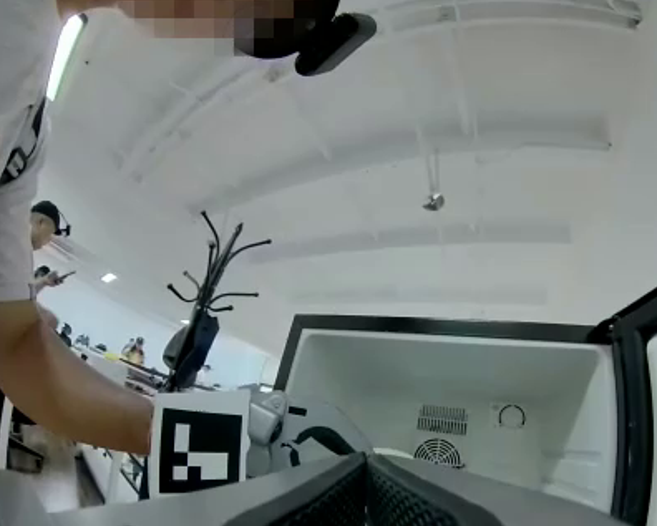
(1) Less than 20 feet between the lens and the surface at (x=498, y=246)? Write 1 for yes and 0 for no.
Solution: 1
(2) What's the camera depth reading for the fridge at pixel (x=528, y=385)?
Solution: 0.9 feet
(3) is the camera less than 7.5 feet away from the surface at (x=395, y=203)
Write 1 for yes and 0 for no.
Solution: 0
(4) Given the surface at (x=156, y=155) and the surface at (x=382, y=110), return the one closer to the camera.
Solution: The surface at (x=382, y=110)
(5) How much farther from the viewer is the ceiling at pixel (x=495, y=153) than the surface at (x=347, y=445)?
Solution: 7.6 feet
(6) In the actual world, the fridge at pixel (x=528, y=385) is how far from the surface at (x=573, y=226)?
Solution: 12.9 feet
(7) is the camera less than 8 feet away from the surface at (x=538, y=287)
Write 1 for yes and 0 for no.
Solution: 0
